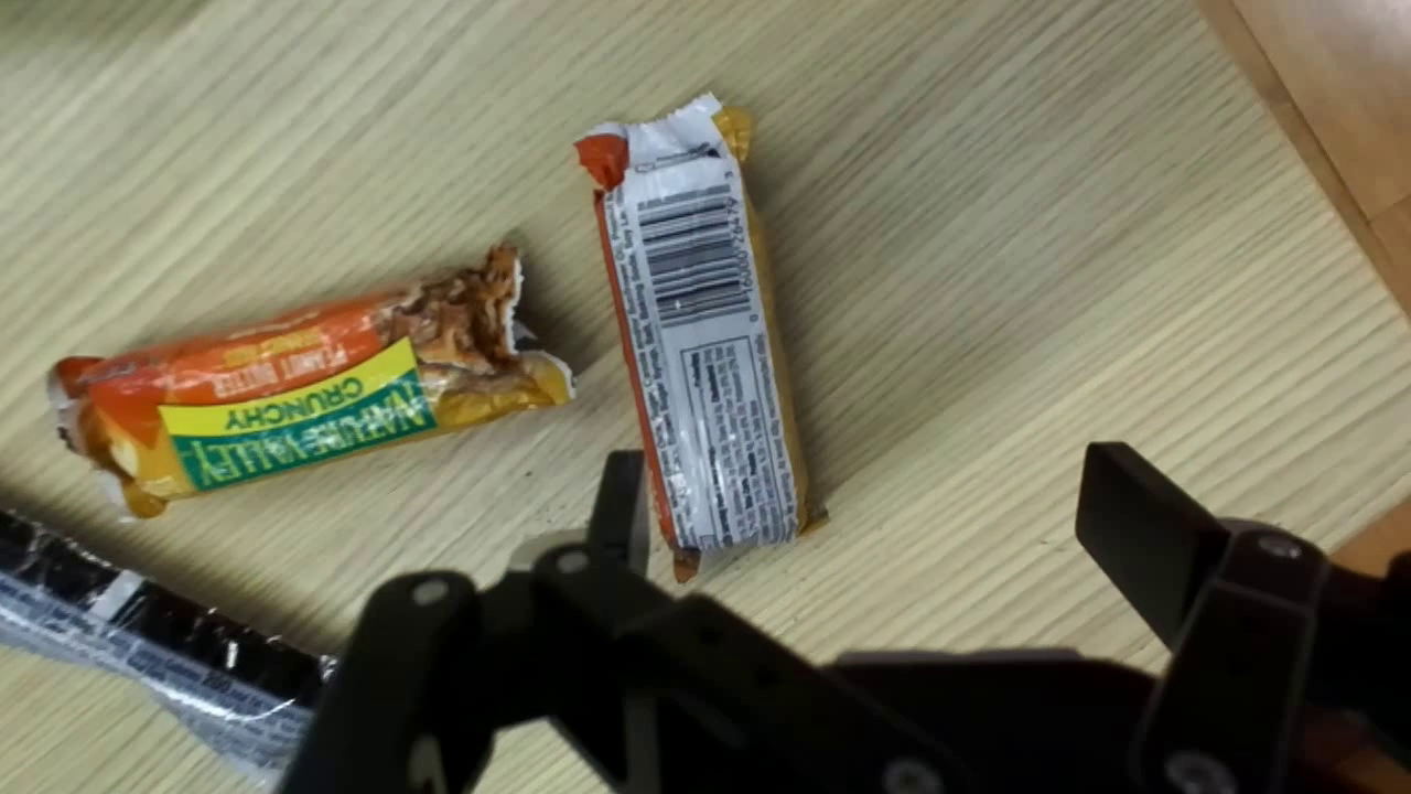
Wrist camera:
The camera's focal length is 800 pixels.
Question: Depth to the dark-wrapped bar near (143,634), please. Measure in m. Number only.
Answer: 0.218

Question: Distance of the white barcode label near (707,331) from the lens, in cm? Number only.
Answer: 20.3

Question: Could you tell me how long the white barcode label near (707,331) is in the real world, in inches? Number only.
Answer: 4.0

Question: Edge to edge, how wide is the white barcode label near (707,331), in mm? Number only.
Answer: 34

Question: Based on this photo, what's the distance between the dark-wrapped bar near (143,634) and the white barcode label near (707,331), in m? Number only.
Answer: 0.173

